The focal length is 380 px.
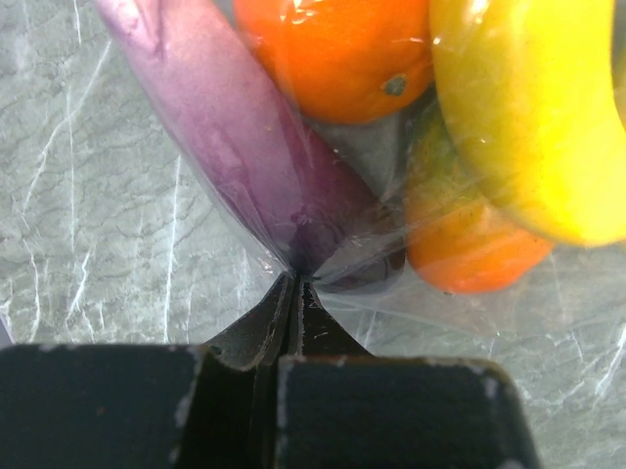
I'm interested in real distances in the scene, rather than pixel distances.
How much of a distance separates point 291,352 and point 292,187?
79 mm

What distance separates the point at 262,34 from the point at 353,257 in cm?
9.1

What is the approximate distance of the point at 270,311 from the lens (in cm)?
10.3

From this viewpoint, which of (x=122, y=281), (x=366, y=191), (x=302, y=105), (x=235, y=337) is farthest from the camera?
(x=122, y=281)

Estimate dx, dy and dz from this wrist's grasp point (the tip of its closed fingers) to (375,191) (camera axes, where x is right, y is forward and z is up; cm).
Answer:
(3.6, 3.0, 3.9)

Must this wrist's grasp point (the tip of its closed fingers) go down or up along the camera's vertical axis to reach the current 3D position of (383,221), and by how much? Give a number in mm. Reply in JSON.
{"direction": "up", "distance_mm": 25}

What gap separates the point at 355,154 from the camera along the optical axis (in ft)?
0.577

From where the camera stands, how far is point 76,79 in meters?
0.172

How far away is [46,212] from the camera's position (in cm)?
18.9

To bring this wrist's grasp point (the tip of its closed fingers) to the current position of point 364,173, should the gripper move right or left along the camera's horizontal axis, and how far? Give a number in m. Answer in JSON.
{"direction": "right", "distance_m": 0.030}

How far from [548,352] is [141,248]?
0.217 m

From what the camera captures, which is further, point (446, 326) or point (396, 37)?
point (446, 326)

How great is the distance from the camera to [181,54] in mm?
126

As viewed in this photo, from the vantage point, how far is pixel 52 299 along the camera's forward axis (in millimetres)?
201

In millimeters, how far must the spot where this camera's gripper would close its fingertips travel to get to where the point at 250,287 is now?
53

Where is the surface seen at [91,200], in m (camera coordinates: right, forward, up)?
(-0.108, 0.186, 0.018)

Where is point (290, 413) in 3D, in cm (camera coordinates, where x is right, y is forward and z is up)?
(-0.2, 3.0, -1.4)

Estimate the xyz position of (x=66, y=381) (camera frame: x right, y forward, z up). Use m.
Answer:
(-0.021, 0.032, -0.012)

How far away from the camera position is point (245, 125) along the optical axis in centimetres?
13.5

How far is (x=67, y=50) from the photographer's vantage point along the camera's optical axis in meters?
0.169

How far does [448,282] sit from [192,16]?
135 mm

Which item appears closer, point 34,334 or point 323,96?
point 323,96

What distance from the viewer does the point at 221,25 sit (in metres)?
0.125

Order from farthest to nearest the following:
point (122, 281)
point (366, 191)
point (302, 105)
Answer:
1. point (122, 281)
2. point (366, 191)
3. point (302, 105)

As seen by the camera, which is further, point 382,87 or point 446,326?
point 446,326

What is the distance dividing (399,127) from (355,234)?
53 mm

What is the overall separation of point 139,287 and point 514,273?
0.175 meters
